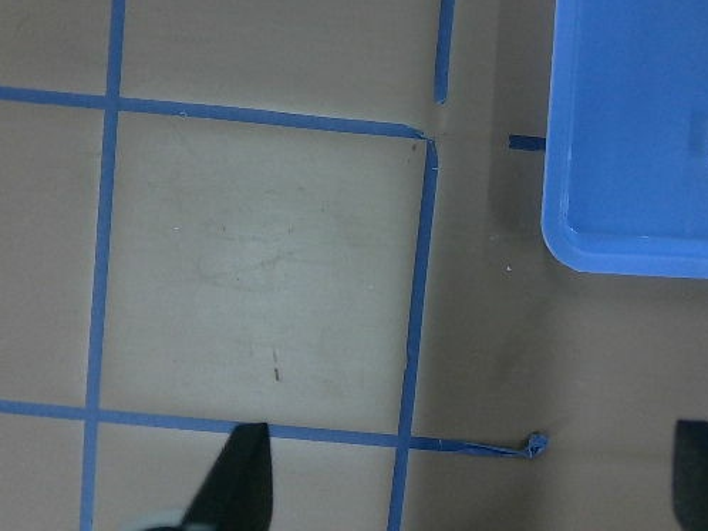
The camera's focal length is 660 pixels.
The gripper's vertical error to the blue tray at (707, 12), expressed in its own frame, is 15 cm up.
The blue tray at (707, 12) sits 43 cm from the gripper's fingertips.
